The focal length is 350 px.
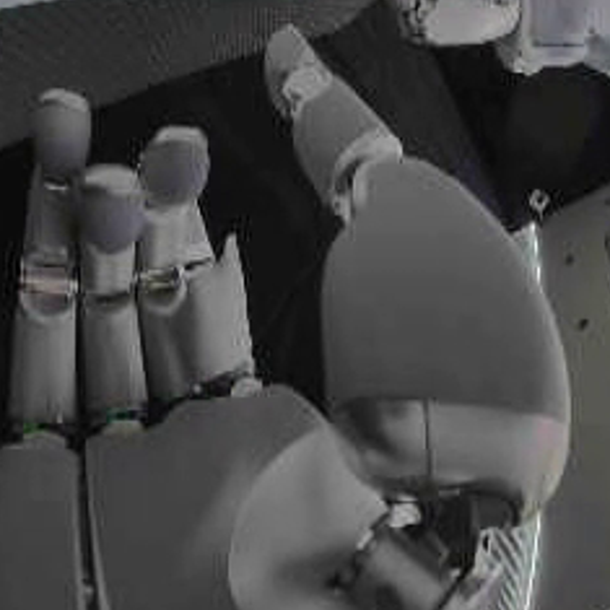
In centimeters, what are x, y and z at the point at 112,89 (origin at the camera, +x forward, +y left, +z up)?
(25.7, 17.6, 15.1)

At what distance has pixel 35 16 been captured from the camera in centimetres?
12.4

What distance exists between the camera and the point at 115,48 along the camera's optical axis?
0.206 m

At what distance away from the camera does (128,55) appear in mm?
230

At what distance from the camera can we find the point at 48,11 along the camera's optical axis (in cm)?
12.8

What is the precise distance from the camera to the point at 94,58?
0.198m

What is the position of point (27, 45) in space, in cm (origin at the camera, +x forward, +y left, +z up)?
(13.7, 16.6, 11.4)

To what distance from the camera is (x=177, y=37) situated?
26.1 cm

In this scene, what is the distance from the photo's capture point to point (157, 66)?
0.921 feet

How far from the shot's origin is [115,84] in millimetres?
252

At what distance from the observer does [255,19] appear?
13.47 inches
